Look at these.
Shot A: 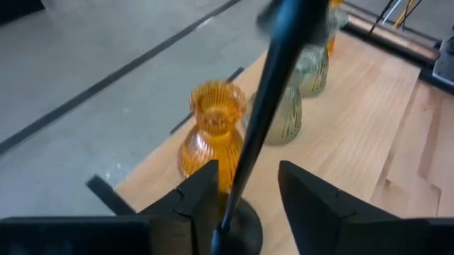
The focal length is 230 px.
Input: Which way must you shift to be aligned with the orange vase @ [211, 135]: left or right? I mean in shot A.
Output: left
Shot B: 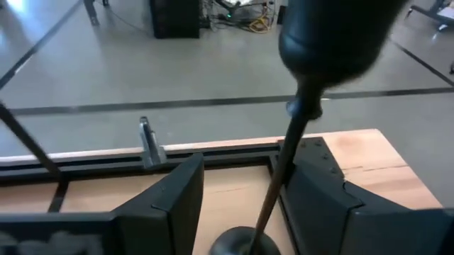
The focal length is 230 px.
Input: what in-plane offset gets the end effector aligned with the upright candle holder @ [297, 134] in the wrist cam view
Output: right 1.7 centimeters, then up 2.2 centimeters
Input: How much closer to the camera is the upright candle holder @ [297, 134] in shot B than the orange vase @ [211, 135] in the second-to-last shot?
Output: 9.4 centimeters
